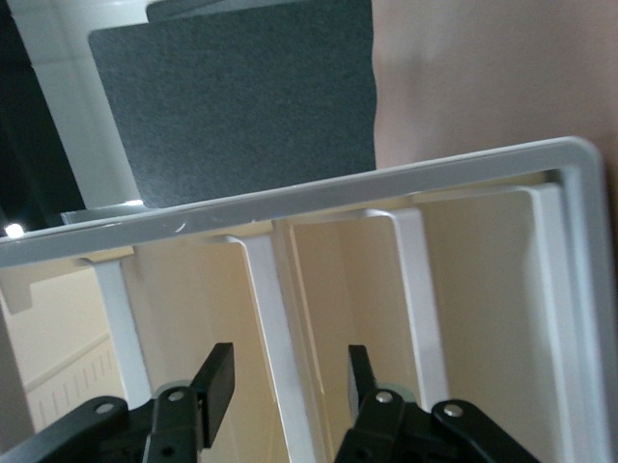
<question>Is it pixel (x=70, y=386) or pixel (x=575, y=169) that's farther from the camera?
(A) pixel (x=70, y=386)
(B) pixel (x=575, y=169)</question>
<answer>A</answer>
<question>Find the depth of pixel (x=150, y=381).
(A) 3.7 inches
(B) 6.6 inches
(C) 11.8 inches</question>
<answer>B</answer>
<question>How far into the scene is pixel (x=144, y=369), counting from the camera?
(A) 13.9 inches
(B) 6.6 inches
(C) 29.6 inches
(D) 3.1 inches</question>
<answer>B</answer>
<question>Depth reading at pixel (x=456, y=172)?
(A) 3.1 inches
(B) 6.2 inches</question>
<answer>B</answer>
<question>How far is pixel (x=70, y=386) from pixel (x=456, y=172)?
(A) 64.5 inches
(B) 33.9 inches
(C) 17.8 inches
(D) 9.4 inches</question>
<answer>D</answer>
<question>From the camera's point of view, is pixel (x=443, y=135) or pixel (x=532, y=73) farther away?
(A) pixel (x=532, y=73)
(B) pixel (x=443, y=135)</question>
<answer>B</answer>
